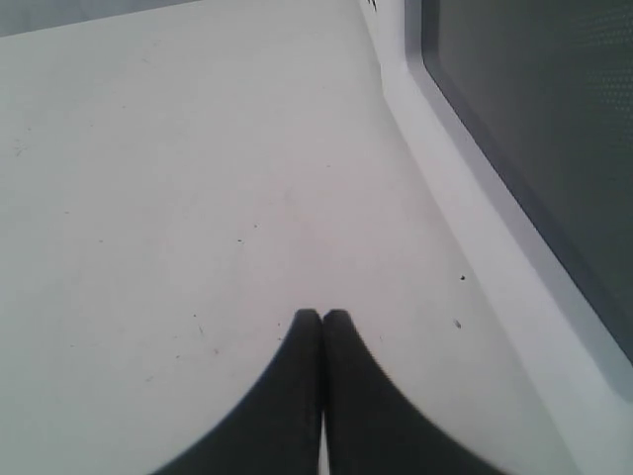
In camera coordinates, the spot at pixel (138, 38) has a depth of 22.7 inches.
Measured point to point, the spot at pixel (523, 361) and the spot at pixel (275, 376) are 7.2 inches apart.
In this photo, of the spot at pixel (231, 161) and the spot at pixel (501, 210), the more distant one is the spot at pixel (231, 161).
The distance between the lens and the spot at pixel (521, 233) is 8.6 inches.
From where the picture was taken, the spot at pixel (368, 299) is about 11.0 inches away.
